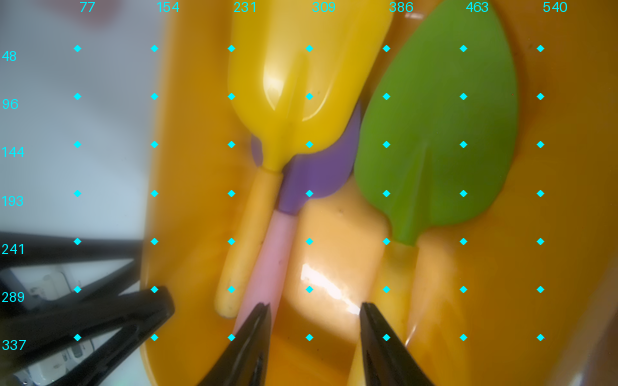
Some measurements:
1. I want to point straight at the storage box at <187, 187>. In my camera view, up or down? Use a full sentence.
Pointing the TCP at the storage box at <187, 187> means moving it in the image up.
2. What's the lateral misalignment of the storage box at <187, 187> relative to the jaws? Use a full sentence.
The left/right displacement of the storage box at <187, 187> relative to the tool tip is 68 millimetres to the left.
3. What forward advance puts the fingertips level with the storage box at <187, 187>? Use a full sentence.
The forward distance from the fingertips along the gripper's pointing direction to the storage box at <187, 187> is 45 millimetres.
